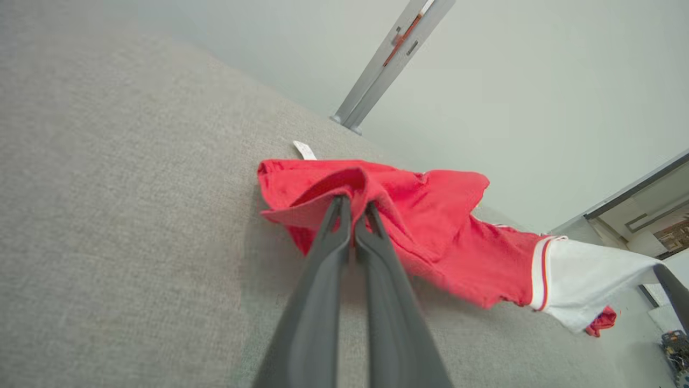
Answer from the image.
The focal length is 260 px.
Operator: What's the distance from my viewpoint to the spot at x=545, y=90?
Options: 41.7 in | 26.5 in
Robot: 26.5 in
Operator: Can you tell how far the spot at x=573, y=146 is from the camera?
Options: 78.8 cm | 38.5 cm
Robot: 78.8 cm
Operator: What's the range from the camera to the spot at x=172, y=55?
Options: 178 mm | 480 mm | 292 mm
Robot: 292 mm
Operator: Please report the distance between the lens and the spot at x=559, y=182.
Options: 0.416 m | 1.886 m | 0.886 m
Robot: 0.886 m
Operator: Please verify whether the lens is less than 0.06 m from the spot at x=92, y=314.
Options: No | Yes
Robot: No
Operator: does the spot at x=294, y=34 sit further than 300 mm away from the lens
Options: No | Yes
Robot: Yes
